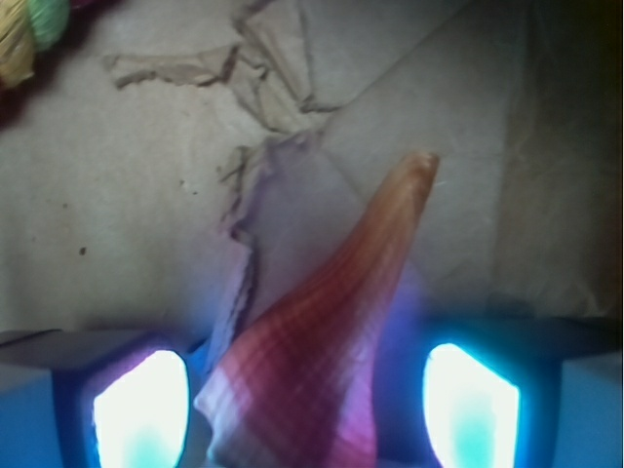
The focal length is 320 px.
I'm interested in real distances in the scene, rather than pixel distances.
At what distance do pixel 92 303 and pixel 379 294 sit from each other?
61 mm

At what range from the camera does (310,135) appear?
0.200ft

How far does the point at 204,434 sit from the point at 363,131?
0.253 ft

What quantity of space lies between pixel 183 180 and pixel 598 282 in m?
0.09

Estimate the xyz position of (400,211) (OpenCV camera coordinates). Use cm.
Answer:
(2.0, -0.5, 6.3)

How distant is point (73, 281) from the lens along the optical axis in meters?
0.07

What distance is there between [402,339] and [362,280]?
0.057 feet

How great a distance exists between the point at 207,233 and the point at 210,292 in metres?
0.01

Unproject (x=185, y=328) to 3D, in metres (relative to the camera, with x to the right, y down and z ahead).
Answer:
(-0.024, 0.020, 0.069)

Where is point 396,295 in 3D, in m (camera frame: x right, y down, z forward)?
(0.021, 0.012, 0.066)

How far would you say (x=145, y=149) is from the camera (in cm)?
6.3

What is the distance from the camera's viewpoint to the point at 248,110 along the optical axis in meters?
0.06

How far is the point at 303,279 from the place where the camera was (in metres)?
0.07

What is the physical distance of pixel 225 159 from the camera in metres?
0.06

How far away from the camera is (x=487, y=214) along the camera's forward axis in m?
0.06

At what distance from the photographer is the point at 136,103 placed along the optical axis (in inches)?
2.39

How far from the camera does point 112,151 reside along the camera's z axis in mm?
63

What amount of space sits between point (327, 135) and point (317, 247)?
0.072 feet
